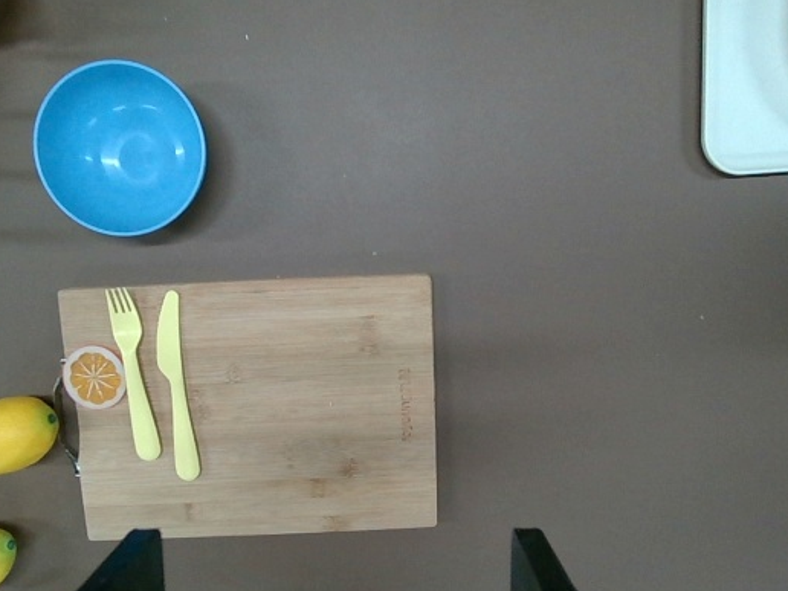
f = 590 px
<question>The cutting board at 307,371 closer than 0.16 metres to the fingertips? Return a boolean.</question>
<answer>false</answer>
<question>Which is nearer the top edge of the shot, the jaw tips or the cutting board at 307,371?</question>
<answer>the cutting board at 307,371</answer>
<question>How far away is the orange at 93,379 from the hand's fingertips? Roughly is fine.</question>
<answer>around 0.44 metres</answer>
